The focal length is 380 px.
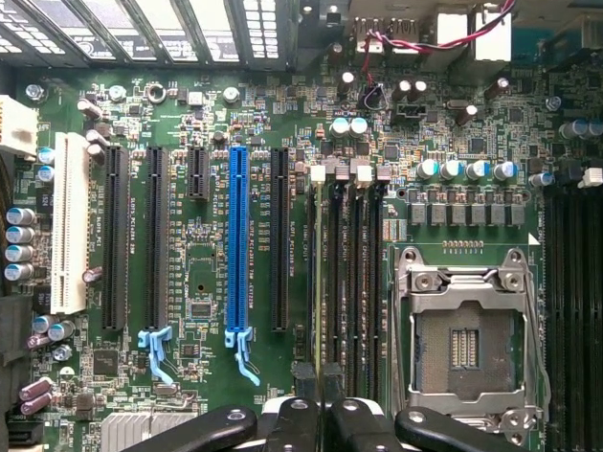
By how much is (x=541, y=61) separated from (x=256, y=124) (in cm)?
15.7

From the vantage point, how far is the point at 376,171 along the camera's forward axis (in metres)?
0.180

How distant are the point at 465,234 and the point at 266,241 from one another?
0.104m

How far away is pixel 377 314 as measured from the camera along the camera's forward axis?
0.630 ft

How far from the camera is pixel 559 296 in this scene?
196mm

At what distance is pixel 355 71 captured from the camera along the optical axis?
198 mm

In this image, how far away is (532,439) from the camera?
0.194 m

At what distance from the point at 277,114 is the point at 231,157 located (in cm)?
3.5

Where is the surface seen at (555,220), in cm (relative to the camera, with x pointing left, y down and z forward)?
(-13.5, -0.3, 19.9)

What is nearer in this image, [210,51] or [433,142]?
[210,51]

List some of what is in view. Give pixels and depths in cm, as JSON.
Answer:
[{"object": "processor socket", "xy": [462, 332], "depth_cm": 19.3}, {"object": "motherboard", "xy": [204, 113], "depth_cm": 19.6}]

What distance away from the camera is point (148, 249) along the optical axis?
0.614ft

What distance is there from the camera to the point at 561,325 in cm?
19.5

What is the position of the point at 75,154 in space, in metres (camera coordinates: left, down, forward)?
(0.110, -0.035, 0.181)

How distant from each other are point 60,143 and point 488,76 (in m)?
0.212

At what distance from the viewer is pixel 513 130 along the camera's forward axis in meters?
0.202
